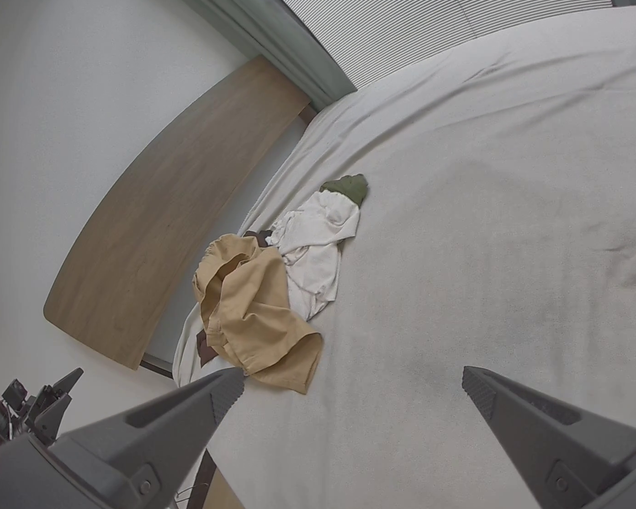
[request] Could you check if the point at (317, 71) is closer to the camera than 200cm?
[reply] Yes
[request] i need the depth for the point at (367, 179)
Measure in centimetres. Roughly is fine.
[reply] Roughly 48cm
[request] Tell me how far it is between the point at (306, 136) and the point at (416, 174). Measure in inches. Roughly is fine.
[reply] Roughly 31in
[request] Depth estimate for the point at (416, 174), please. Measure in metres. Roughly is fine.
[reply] Roughly 0.38m
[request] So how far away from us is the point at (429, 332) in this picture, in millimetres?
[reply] Roughly 230mm
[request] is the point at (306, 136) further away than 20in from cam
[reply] Yes
